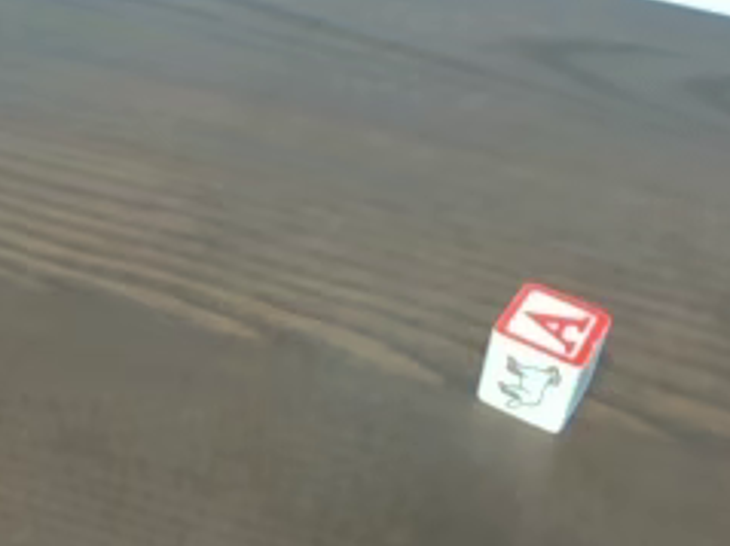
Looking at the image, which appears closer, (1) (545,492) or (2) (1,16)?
(1) (545,492)

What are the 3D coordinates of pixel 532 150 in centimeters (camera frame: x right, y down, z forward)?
(7.6, -5.4, 44.6)

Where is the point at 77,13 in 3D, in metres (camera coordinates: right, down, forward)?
(-0.137, -0.124, 0.498)

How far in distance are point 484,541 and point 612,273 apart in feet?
0.467

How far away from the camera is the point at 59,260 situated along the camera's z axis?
1.174ft

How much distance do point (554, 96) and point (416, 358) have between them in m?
0.202

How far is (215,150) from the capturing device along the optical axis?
0.420 metres

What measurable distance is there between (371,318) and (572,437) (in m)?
0.082

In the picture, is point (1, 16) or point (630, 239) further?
point (1, 16)

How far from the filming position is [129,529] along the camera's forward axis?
0.274m

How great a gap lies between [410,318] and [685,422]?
0.101 m

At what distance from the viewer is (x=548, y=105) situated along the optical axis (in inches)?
18.86

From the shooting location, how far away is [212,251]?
369 mm

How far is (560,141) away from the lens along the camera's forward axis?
453mm

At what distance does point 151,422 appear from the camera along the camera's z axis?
30.4cm

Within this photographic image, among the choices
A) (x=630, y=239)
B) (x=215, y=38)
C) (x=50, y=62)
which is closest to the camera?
(x=630, y=239)

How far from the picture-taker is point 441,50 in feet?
1.668

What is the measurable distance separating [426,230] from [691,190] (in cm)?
12.8

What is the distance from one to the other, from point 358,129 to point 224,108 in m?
0.059

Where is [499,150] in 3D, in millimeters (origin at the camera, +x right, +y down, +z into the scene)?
(60, -54, 443)

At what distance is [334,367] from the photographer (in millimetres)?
329

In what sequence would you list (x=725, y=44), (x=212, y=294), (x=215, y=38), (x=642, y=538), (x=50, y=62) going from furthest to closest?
(x=725, y=44)
(x=215, y=38)
(x=50, y=62)
(x=212, y=294)
(x=642, y=538)

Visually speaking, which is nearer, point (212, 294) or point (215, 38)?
point (212, 294)
